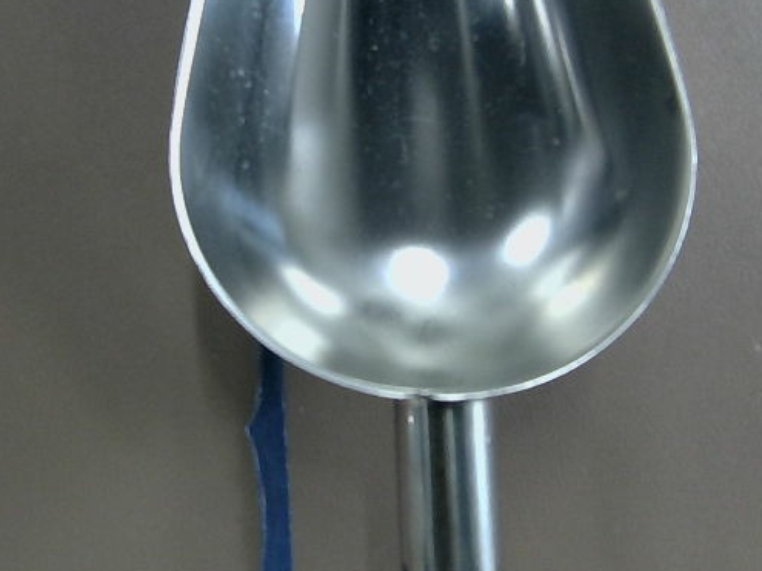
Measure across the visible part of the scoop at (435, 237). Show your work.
True span ≈ 10.4 cm
Opposite edges: (185, 237), (681, 237)
Span in the image = 681 − 185 = 496 px
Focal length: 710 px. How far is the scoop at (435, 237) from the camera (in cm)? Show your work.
Distance from the camera = focal length × true span ÷ span in the image = 710 × 10.4 ÷ 496 = 14.9 cm
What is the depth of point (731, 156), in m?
0.18
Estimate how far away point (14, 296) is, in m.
0.17
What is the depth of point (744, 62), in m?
0.18
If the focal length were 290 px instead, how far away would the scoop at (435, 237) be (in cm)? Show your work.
Distance from the camera = focal length × true span ÷ span in the image = 290 × 10.4 ÷ 496 = 6.1 cm
